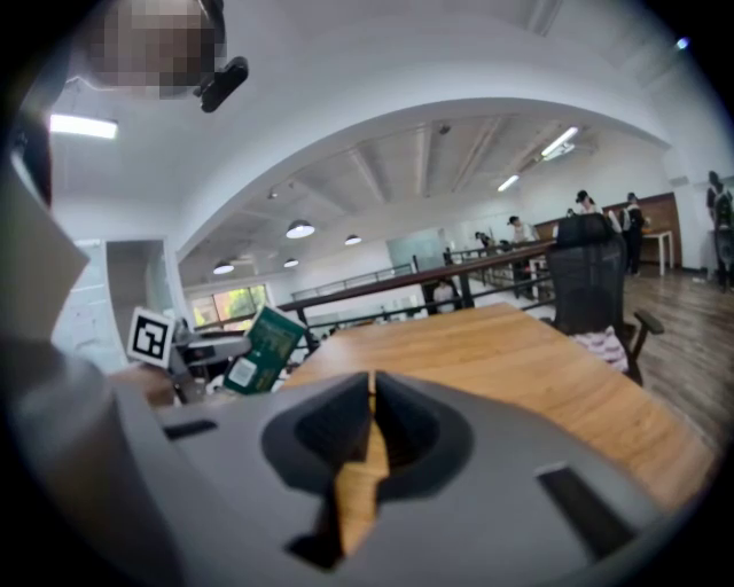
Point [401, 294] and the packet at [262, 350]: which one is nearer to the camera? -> packet at [262, 350]
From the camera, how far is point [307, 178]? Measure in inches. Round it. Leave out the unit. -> 142
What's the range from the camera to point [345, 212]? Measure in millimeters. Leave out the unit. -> 6138
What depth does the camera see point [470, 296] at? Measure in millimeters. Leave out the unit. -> 1032
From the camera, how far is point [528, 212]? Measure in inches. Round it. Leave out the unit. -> 182
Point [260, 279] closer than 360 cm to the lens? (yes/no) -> No
